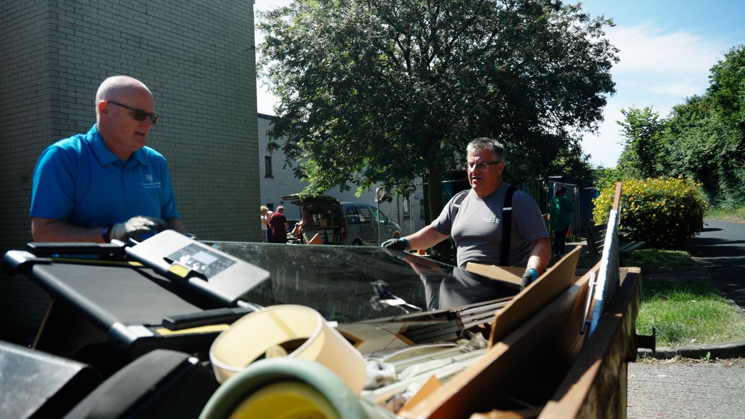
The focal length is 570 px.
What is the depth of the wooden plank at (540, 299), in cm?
146.6
